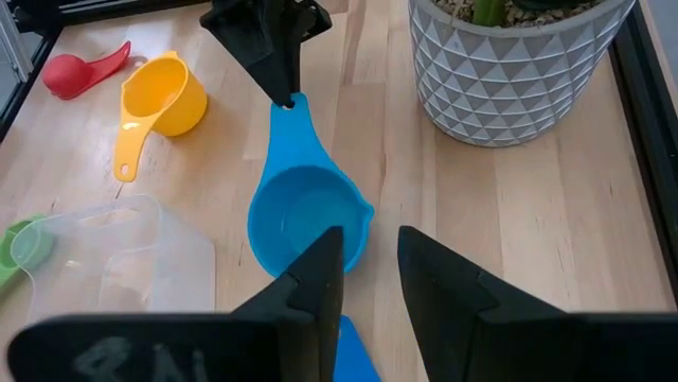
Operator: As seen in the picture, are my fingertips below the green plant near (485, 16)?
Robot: Yes.
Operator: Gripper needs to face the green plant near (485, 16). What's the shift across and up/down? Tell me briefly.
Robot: 3.0 inches right and 3.2 inches up in the tool frame.
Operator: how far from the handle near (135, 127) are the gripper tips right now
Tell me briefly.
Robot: approx 12.5 inches
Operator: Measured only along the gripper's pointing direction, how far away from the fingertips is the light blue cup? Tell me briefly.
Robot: Approx. 5.5 inches.
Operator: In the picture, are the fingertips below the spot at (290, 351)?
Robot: No.
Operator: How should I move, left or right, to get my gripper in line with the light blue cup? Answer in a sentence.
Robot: Pretty sure it's left.
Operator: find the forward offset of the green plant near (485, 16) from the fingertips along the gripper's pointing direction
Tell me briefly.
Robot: Roughly 4.9 inches ahead of the tips.
